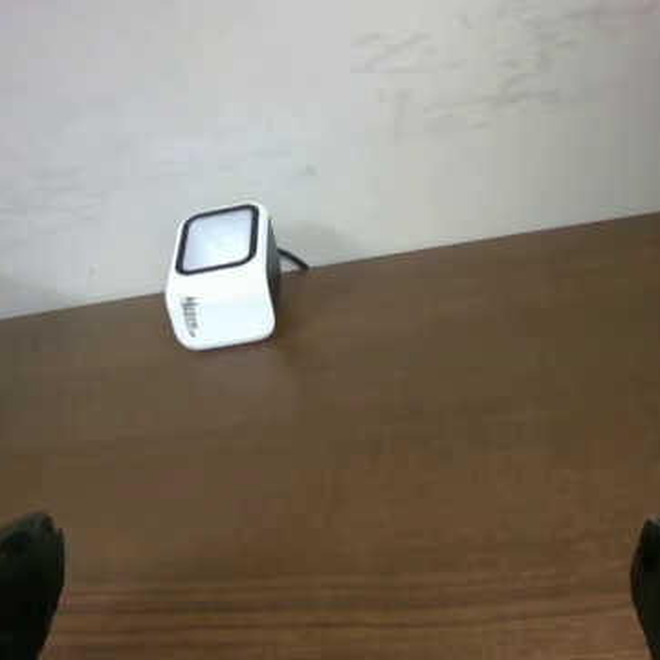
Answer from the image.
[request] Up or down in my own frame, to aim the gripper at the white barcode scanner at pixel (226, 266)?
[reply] Down.
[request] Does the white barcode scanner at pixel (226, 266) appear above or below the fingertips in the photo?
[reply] Above.
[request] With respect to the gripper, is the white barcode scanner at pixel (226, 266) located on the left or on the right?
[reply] Left.
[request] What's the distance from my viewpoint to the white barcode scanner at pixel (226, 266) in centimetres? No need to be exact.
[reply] 50 cm.
